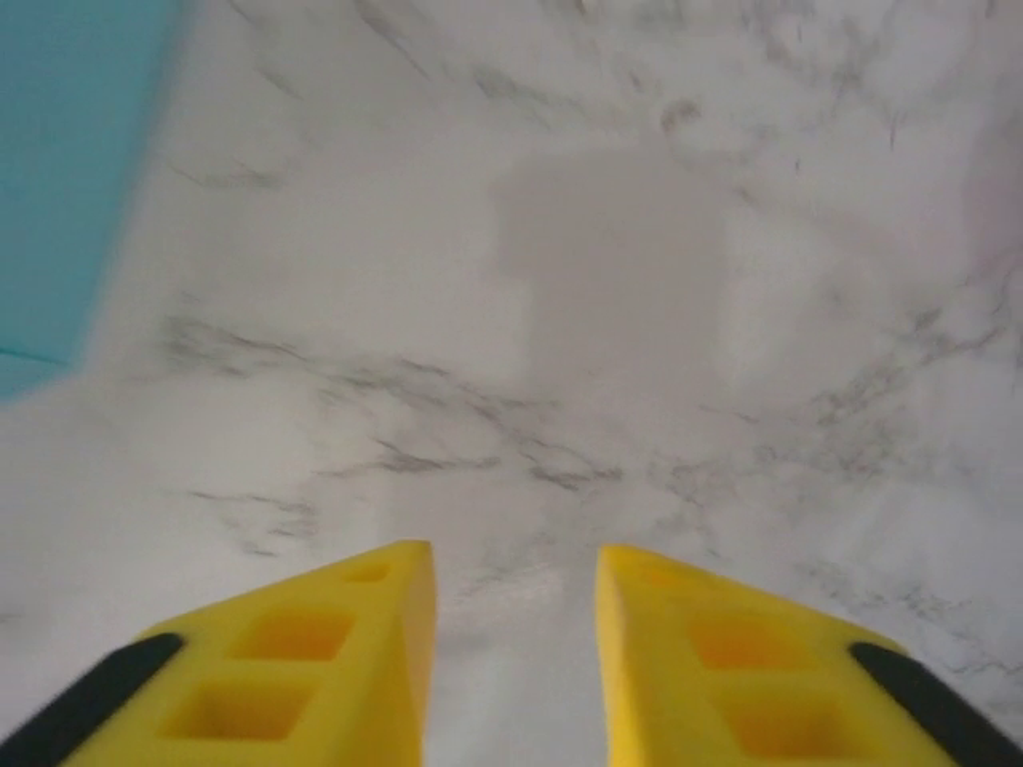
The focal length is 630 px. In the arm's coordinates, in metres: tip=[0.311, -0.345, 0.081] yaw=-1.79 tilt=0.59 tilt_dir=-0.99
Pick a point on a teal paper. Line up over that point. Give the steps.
Teal paper: at (64, 162)
Spot straight below the gripper: (398, 470)
Error right in the image ≈ -0.068 m
Error up in the image ≈ 0.070 m
Image right, in the arm's axes = (cos(yaw), sin(yaw)) = (cos(-1.79), sin(-1.79)) = (-0.217, -0.976)
Image up, in the arm's axes = (-sin(yaw), cos(yaw)) = (0.976, -0.217)
Move = error right * image right + error up * image up = -0.068 * (-0.217, -0.976) + 0.070 * (0.976, -0.217) = (0.083, 0.051) m
Target = tip + move = (0.311, -0.345) + (0.083, 0.051) = (0.394, -0.294) m
Length of the move = sqrt(0.083^2 + 0.051^2) = 0.097 m
Lined up to begin with (within 0.02 m)? 0.097 >= 0.02, so no
